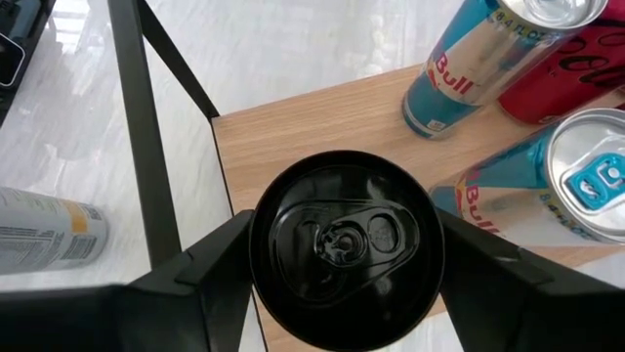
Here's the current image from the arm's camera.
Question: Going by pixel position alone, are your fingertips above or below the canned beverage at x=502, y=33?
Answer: below

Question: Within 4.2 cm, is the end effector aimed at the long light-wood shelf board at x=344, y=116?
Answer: yes

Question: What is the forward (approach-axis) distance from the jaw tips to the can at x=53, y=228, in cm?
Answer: 8.8 cm

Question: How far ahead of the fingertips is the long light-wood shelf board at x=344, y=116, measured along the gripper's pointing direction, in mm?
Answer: 165 mm

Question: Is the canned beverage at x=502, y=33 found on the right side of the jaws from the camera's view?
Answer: yes

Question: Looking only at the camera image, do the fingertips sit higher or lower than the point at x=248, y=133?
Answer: lower

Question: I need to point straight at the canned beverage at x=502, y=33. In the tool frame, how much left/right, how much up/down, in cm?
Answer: right 8.2 cm, up 6.6 cm

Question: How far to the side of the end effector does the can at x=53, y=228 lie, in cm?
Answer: left 18.1 cm

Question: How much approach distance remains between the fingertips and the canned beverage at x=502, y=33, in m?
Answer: 0.071 m

